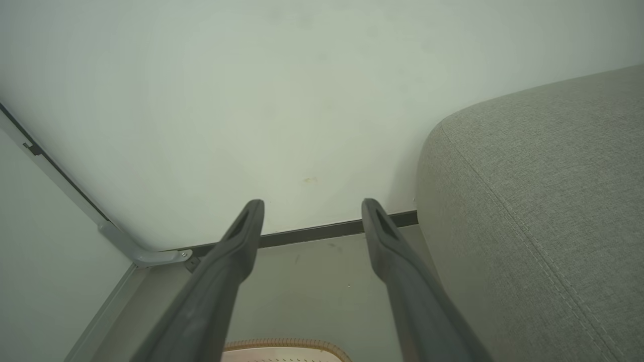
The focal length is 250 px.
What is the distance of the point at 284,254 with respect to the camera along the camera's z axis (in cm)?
78.1

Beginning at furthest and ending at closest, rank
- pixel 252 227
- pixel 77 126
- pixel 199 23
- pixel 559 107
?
1. pixel 77 126
2. pixel 199 23
3. pixel 559 107
4. pixel 252 227

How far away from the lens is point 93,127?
1.921 feet

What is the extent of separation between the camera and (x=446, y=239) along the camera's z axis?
357 millimetres

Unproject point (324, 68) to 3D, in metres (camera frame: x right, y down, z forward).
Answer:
(0.005, -0.251, 0.468)

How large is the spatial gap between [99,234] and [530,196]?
3.423 ft

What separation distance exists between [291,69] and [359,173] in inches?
10.97

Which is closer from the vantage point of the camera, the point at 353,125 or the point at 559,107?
the point at 559,107

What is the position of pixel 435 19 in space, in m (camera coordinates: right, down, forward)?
(0.191, -0.303, 0.404)

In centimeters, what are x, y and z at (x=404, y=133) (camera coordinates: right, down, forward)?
(18.0, -14.5, 53.9)

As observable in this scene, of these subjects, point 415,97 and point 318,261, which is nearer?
point 415,97

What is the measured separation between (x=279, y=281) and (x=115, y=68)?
62.8 centimetres

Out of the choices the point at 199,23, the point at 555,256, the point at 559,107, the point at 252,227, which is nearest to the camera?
the point at 252,227

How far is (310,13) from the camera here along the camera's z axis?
0.415 meters

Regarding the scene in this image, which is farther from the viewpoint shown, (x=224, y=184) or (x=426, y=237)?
(x=224, y=184)

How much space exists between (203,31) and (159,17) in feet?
0.268

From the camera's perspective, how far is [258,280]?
2.386 feet

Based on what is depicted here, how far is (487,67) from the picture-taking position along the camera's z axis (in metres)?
0.441

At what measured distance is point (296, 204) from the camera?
69.9cm

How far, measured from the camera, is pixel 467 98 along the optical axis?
1.569ft

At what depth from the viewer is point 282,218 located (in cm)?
73.9

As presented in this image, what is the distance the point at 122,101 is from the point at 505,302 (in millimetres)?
760

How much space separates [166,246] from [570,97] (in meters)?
1.081
